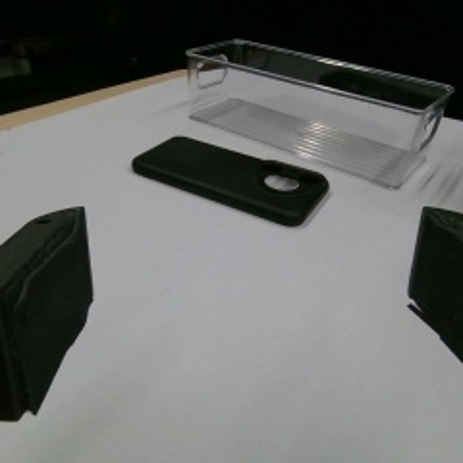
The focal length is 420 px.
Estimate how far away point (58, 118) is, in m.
0.469
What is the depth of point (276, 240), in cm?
30.5
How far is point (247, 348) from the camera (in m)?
0.223
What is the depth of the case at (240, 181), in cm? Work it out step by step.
True span ≈ 16.4 cm
Edges: (140, 154), (317, 203)
Span in pixels = sqrt((317 - 140)^2 + (203 - 154)^2) = 184 px
Depth = focal length * true span / span in pixels = 420 * 16.4 / 184 = 37.4 cm
